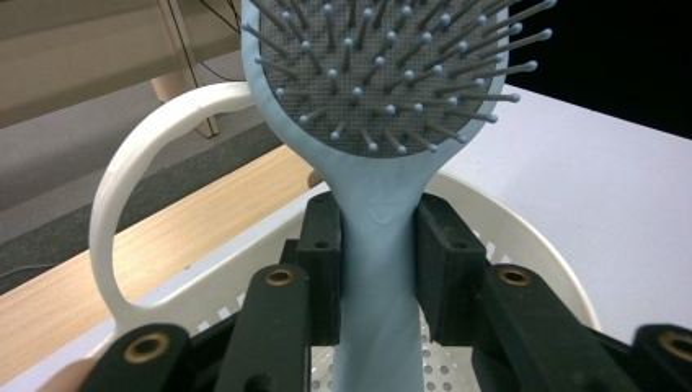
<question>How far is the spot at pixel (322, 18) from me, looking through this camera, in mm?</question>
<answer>~80 mm</answer>
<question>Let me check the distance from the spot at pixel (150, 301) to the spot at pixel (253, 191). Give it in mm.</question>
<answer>~142 mm</answer>
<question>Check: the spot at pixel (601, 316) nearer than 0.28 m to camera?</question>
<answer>yes</answer>
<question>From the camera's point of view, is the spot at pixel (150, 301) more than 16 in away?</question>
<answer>no</answer>
